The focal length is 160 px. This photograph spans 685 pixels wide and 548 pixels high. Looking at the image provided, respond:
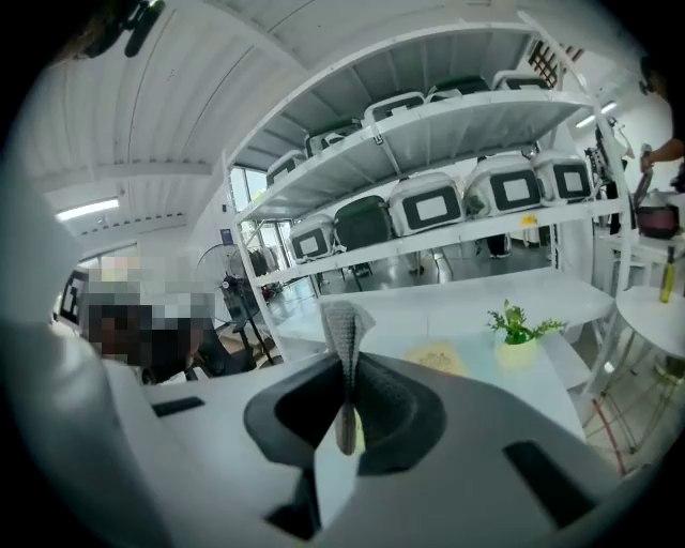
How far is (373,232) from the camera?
77.5 cm

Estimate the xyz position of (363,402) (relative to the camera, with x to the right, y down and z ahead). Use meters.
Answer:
(0.010, 0.085, 0.086)

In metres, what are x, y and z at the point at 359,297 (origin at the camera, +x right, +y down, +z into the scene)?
(0.088, 0.202, 1.269)

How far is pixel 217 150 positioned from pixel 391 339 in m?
3.039

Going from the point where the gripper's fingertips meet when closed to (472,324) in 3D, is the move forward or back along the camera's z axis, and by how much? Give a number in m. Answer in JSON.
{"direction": "forward", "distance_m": 0.424}

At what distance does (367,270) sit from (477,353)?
328.1 cm

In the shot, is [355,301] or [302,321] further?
[355,301]

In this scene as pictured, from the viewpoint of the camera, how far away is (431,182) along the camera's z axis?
595mm

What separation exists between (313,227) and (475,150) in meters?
1.132

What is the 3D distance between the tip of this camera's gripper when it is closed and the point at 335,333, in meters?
0.015

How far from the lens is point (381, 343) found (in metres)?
0.627

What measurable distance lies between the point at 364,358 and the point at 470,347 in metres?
0.548

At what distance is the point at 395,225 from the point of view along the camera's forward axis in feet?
2.349

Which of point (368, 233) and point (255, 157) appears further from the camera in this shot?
point (255, 157)

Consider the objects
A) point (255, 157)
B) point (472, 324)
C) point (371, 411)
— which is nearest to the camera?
point (371, 411)

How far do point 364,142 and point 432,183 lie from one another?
0.335 metres

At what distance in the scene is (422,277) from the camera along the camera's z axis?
100.86 inches

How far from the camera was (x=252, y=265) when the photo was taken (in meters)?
0.978

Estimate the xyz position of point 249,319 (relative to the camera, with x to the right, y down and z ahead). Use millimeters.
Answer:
(-1038, 504, 1507)

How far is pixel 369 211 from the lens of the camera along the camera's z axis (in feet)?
2.491

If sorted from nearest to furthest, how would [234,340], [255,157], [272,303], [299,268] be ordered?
1. [299,268]
2. [255,157]
3. [234,340]
4. [272,303]

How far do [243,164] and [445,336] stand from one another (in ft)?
5.194

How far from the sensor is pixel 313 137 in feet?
2.095

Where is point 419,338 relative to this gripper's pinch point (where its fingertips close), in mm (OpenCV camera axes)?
(286, 211, 471)

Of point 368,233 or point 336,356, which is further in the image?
point 368,233

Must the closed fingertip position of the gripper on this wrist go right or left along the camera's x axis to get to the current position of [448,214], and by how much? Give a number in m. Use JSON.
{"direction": "right", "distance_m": 0.439}

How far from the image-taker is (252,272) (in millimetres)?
964
